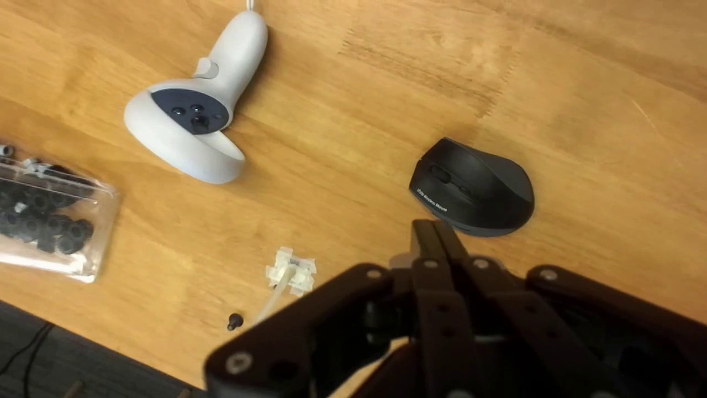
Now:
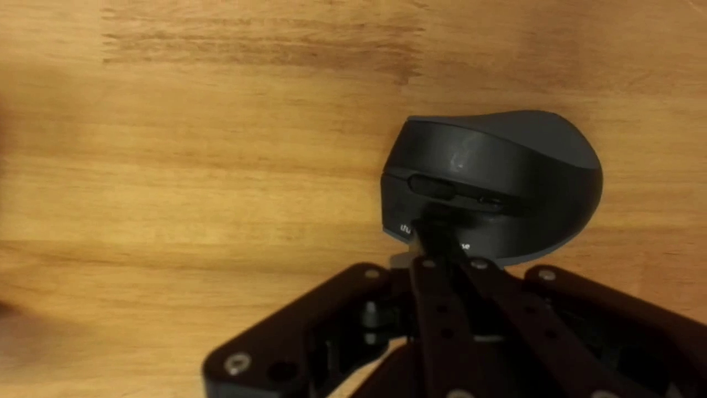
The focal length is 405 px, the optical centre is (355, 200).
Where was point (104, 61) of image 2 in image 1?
[338, 52]
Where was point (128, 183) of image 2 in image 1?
[323, 115]
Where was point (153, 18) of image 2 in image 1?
[370, 40]
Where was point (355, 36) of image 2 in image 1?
[465, 84]
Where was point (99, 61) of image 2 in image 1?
[336, 51]
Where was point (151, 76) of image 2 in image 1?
[357, 67]
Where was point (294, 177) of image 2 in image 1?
[403, 143]
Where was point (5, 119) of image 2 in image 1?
[282, 63]
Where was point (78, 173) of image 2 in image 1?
[302, 100]
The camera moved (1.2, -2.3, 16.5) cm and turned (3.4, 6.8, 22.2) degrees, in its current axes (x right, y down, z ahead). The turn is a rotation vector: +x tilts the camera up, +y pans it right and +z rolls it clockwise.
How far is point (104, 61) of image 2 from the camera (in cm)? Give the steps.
In image 1: (338, 52)
Lens distortion: small
Corrected for the turn = (338, 52) rotated by (-3.4, -6.8, -22.2) degrees = (241, 102)
Parallax in x = 241 - 104 = 137 px
Pixels from centre = 241 - 355 = -114 px
Depth = (focal length × move right - pixels from centre × move ahead) / parallax = (405 × 1.2 - (-114) × 16.5) / 137 = (486 - (-1881)) / 137 = 2367 / 137 = 17.3 cm
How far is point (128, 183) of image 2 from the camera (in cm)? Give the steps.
In image 1: (323, 115)
Lens distortion: small
Corrected for the turn = (323, 115) rotated by (-3.4, -6.8, -22.2) degrees = (250, 166)
Parallax in x = 250 - 128 = 122 px
Pixels from centre = 250 - 355 = -105 px
Depth = (focal length × move right - pixels from centre × move ahead) / parallax = (405 × 1.2 - (-105) × 16.5) / 122 = (486 - (-1732.5)) / 122 = 2218.5 / 122 = 18.2 cm
